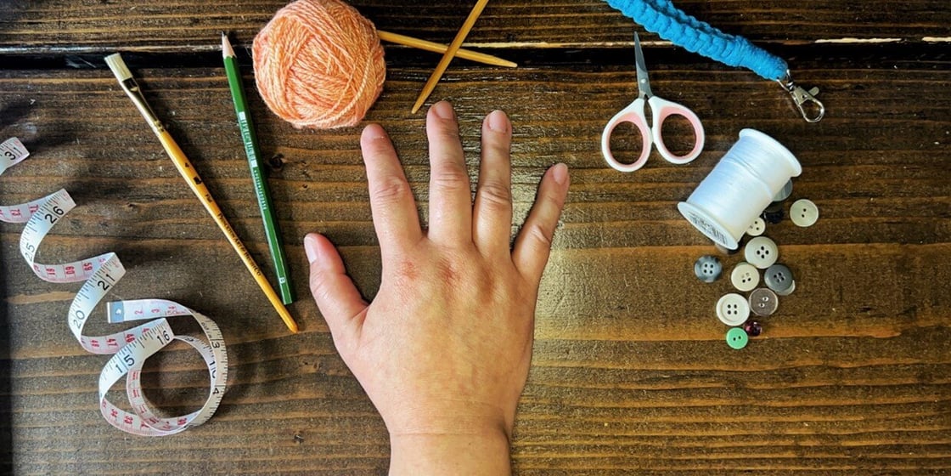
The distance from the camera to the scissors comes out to 22 inches.
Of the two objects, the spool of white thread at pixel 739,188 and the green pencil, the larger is the green pencil.
